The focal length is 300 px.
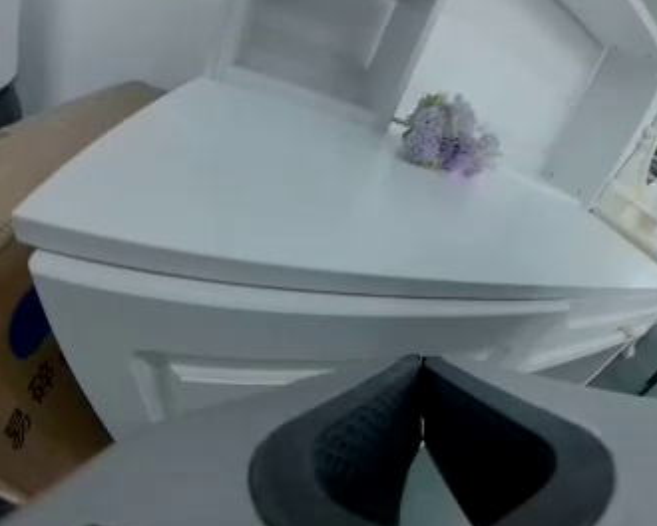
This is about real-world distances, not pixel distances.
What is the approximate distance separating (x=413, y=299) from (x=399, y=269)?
0.075 feet

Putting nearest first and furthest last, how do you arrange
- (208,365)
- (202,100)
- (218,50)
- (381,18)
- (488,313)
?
(208,365) → (488,313) → (202,100) → (218,50) → (381,18)

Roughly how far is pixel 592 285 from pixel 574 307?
0.032 m

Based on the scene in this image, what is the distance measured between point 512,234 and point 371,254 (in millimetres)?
198

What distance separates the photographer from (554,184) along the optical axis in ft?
2.534

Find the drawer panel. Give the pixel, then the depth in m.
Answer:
(233, 355), 0.166 m

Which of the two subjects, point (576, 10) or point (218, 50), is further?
point (576, 10)

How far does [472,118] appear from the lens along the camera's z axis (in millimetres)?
361

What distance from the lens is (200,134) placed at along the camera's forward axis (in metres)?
0.236

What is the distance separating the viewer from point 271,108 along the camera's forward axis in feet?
1.182

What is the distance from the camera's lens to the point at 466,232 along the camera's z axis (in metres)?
0.247

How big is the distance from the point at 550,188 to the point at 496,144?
1.460ft

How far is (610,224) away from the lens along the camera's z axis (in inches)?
34.11

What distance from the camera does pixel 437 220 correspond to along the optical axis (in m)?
0.248

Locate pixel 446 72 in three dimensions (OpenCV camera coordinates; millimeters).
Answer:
(271, -467, 600)

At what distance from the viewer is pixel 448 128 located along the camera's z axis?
33.9 centimetres

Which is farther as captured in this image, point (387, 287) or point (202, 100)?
point (202, 100)

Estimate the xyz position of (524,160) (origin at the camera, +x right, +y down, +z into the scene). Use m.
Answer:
(0.627, -0.327, 0.792)
